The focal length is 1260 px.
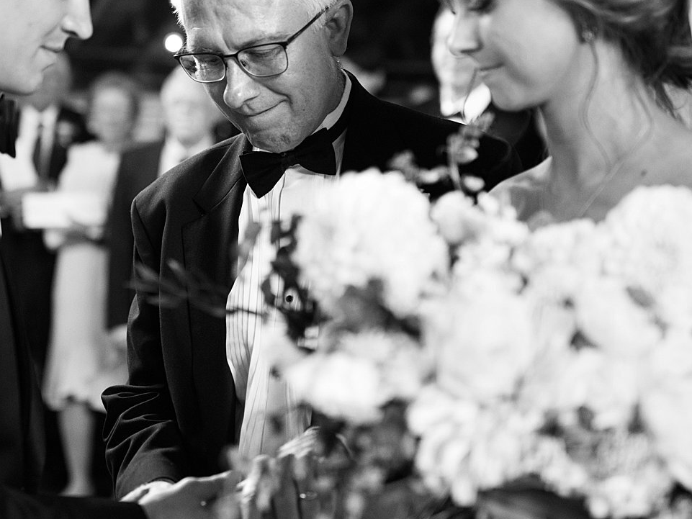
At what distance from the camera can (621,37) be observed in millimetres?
1725

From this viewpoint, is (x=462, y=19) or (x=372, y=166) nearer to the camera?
(x=462, y=19)

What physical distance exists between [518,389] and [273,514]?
1.62 ft

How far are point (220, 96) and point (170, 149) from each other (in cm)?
352

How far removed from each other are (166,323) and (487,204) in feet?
2.94

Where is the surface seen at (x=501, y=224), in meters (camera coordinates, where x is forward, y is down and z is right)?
(1.34, -0.04, 0.16)

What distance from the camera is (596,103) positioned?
70.3 inches

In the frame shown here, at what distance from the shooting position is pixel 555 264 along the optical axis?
1312 millimetres

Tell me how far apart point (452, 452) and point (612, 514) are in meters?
0.20

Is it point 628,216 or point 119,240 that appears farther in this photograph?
point 119,240

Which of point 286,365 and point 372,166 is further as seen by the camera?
point 372,166

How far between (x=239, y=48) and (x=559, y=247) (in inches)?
34.5

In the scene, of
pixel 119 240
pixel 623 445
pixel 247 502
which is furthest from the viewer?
pixel 119 240

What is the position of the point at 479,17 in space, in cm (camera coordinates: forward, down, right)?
(167, -32, 18)

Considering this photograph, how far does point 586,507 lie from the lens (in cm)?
139

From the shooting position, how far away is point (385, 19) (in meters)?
8.78

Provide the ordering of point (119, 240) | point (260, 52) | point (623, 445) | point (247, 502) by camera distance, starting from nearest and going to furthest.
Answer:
point (623, 445)
point (247, 502)
point (260, 52)
point (119, 240)

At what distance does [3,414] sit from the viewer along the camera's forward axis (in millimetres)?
1509

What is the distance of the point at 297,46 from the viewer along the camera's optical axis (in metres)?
2.06

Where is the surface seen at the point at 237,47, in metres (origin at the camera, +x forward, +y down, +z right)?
(2.04, -0.35, -0.18)

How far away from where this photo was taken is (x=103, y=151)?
625 cm

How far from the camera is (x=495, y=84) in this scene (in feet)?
5.58

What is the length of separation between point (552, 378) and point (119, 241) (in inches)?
170
